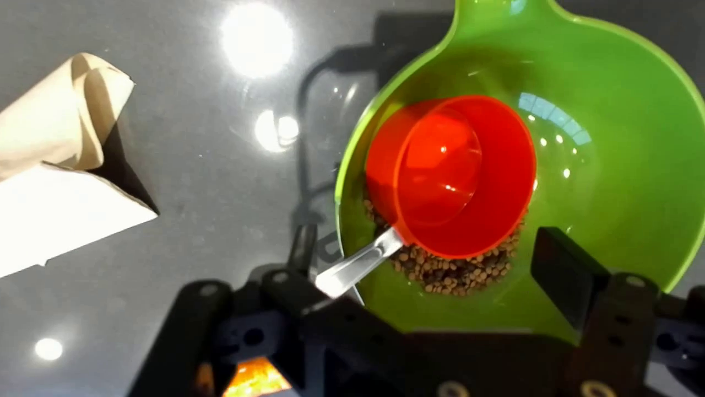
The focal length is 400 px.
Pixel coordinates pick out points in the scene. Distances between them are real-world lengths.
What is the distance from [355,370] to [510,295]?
0.232m

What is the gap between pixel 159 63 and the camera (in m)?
0.254

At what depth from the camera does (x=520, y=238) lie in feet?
0.949

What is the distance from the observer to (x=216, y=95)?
262 millimetres

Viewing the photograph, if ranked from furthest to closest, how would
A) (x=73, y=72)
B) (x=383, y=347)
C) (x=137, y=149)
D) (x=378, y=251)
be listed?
(x=137, y=149)
(x=73, y=72)
(x=378, y=251)
(x=383, y=347)

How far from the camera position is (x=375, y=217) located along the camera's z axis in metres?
0.263

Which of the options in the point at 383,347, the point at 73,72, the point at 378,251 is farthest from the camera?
the point at 73,72

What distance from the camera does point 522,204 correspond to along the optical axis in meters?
0.240

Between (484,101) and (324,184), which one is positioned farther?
(324,184)

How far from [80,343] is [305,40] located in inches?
11.51

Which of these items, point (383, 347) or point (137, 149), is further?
point (137, 149)

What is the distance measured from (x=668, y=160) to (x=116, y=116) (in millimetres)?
329

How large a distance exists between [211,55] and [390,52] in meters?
0.113

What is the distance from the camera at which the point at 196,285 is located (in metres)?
0.108

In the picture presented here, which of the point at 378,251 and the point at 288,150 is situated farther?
the point at 288,150

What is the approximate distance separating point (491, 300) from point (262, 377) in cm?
16.8

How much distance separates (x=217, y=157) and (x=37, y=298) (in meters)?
0.183

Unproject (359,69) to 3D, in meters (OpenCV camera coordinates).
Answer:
(0.004, -0.083, 0.258)

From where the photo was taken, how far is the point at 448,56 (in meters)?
0.208

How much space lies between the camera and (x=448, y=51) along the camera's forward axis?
19.7 cm

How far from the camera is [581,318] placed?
13.0 centimetres

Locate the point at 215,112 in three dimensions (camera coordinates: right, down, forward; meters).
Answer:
(-0.090, -0.057, 0.265)

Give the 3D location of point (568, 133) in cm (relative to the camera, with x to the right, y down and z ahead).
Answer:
(13.7, -4.2, 25.8)
